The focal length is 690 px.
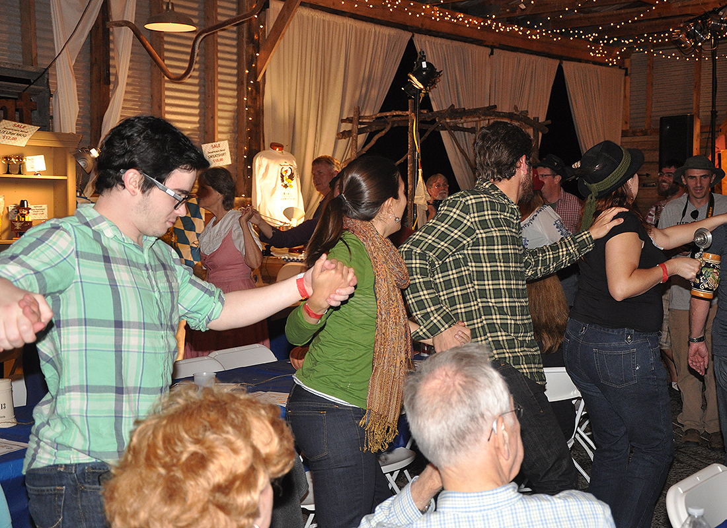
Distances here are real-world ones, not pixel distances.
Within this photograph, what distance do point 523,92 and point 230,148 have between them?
16.7 ft

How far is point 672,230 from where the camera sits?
10.5 ft

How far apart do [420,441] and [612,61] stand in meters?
11.9

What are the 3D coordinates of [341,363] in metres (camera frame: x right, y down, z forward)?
(-0.07, 0.33, 2.26)

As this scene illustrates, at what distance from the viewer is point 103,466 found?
1573 mm

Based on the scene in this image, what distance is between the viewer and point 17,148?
20.2ft

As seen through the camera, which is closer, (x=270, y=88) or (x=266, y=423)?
(x=266, y=423)

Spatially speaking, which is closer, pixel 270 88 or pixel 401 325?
pixel 401 325

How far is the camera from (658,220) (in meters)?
5.44

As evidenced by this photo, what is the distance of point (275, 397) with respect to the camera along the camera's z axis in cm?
293

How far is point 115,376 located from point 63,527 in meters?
0.35

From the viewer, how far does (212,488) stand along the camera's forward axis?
3.53ft

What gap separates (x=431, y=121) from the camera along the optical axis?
33.4ft

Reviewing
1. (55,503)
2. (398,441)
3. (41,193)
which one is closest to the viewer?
(55,503)

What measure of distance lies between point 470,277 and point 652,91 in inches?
429

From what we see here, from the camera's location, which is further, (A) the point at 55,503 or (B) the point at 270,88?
(B) the point at 270,88

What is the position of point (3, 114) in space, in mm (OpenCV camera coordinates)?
(-3240, -1348, 6191)

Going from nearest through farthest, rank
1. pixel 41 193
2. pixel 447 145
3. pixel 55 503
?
pixel 55 503
pixel 41 193
pixel 447 145

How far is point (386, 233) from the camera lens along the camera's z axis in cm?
253

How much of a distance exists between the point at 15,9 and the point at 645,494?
6.73 meters

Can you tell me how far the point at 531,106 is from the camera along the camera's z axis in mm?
10922

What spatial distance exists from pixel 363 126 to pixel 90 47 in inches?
134

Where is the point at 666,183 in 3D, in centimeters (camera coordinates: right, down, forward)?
(314, -84, 712)
